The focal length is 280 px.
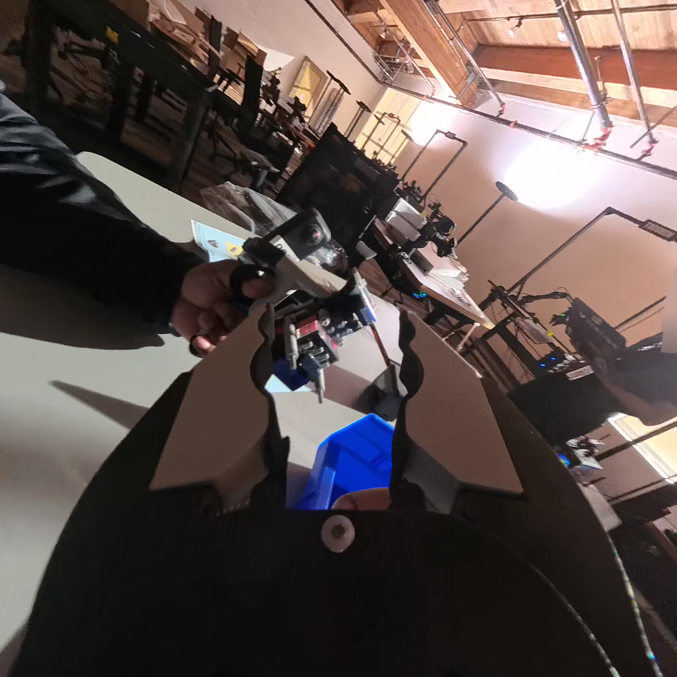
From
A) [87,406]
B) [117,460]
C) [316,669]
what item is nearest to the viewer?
[316,669]

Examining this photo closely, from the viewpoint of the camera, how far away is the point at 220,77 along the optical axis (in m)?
3.024

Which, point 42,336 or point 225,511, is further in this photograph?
point 42,336

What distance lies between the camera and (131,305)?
0.969 ft

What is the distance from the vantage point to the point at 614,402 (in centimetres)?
145.1

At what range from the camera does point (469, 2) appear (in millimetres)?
3625

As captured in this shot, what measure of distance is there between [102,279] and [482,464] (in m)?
0.354

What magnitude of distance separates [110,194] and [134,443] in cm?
35.5

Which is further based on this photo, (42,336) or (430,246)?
(430,246)

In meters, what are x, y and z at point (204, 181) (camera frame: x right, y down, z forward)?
(-1.221, -1.430, 2.585)

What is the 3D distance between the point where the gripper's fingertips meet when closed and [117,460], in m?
0.109

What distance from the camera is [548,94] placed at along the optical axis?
395.6 cm

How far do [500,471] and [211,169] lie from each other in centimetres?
357.4

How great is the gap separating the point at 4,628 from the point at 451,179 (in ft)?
19.581

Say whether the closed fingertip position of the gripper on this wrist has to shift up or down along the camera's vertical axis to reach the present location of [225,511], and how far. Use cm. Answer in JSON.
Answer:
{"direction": "down", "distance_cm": 5.5}

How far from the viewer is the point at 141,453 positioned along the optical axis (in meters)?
0.067

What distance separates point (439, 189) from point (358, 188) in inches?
169.91

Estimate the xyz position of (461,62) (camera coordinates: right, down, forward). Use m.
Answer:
(2.091, -4.682, 4.820)

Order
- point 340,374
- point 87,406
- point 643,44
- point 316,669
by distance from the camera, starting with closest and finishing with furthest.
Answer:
point 316,669 → point 87,406 → point 340,374 → point 643,44

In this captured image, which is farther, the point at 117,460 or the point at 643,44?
the point at 643,44

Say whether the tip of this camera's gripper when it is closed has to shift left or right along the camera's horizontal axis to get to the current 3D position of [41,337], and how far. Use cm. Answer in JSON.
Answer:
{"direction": "left", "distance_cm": 25.7}

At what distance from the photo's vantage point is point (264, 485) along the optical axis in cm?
6.4

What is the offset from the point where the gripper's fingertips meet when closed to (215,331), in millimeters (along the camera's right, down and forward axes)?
(-111, 8, 107)

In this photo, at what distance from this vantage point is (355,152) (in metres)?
1.381

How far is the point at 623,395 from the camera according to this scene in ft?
4.247

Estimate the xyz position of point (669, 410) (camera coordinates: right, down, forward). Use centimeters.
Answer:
(136.9, 30.0, 117.5)

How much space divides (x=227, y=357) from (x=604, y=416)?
6.920 ft
